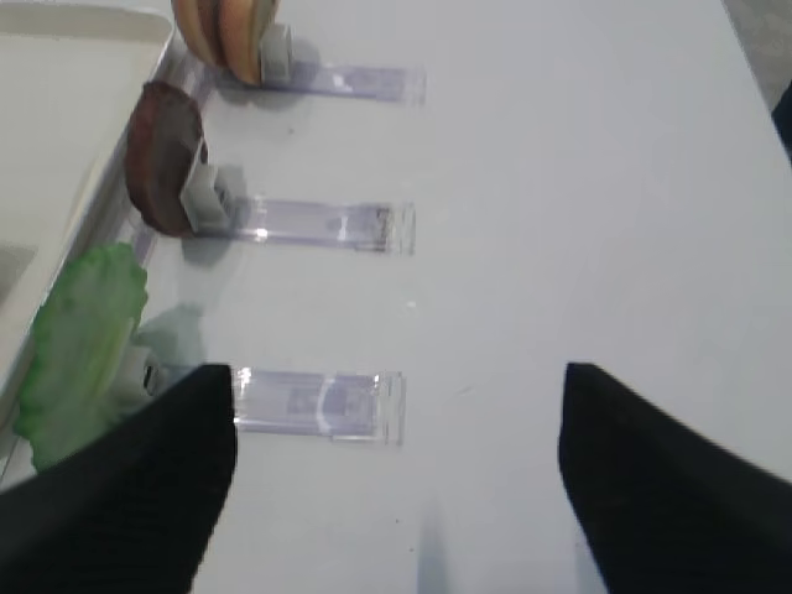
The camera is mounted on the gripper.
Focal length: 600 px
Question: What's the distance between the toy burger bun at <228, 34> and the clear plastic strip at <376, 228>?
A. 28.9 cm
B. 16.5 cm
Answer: B. 16.5 cm

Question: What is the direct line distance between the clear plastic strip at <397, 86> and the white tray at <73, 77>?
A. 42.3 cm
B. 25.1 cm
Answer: B. 25.1 cm

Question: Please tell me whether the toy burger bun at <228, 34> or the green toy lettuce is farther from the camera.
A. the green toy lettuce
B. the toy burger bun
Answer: B. the toy burger bun

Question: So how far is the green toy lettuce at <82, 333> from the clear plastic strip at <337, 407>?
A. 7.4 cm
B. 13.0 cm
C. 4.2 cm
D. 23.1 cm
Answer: B. 13.0 cm

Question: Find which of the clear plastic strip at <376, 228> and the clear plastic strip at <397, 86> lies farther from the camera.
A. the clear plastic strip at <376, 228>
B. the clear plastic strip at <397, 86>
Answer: B. the clear plastic strip at <397, 86>

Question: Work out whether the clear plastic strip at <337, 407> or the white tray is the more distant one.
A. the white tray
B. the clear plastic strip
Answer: A. the white tray

